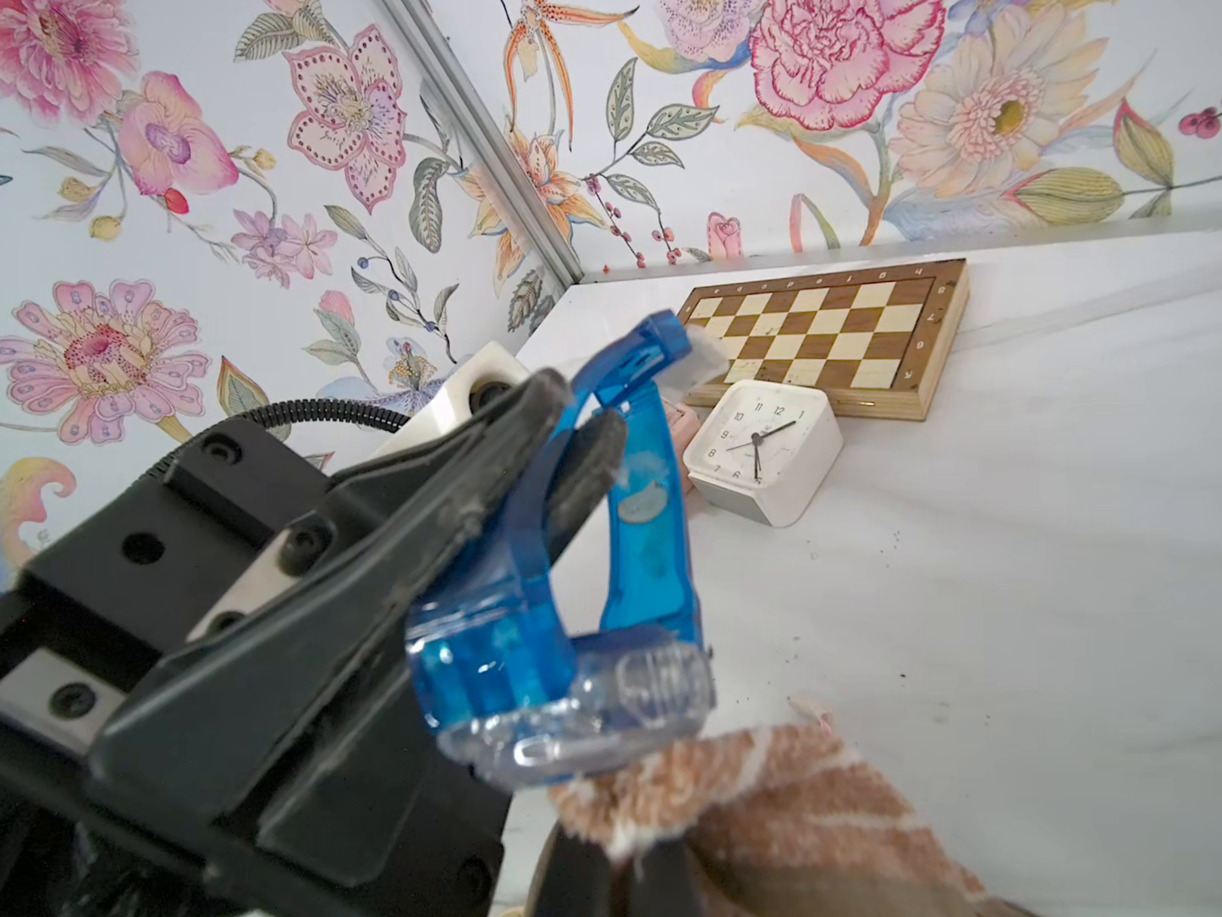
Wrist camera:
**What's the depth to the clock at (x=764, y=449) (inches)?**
15.2 in

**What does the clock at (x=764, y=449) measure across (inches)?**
3.7 in

